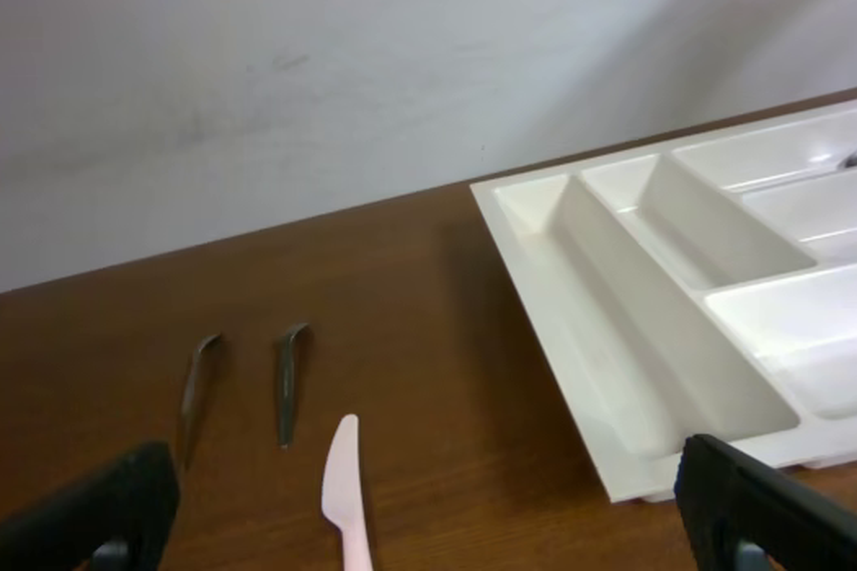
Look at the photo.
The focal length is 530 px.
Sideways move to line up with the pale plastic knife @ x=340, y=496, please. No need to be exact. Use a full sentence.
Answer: Compared with the fingertips, the pale plastic knife @ x=340, y=496 sits off to the side by 5cm left.
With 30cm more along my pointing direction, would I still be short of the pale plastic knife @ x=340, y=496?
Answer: no
